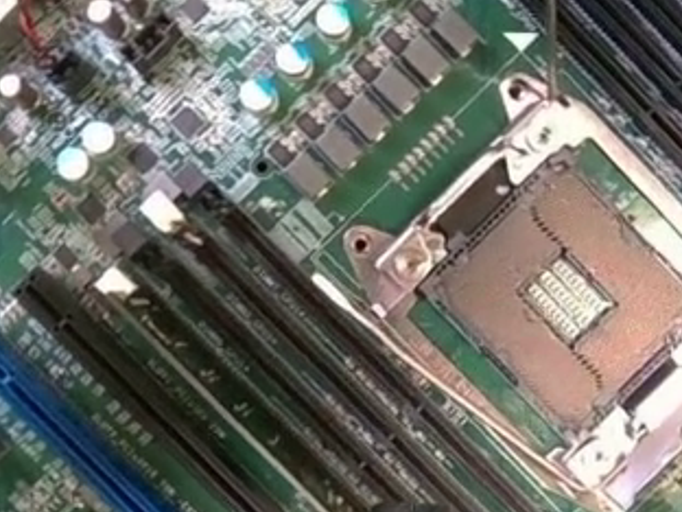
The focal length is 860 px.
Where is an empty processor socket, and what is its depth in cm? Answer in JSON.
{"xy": [565, 287], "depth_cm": 22.3}
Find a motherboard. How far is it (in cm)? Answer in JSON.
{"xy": [302, 123], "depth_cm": 22.1}
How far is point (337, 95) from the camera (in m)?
0.22
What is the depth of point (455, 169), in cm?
22.2
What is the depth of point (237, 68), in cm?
22.1
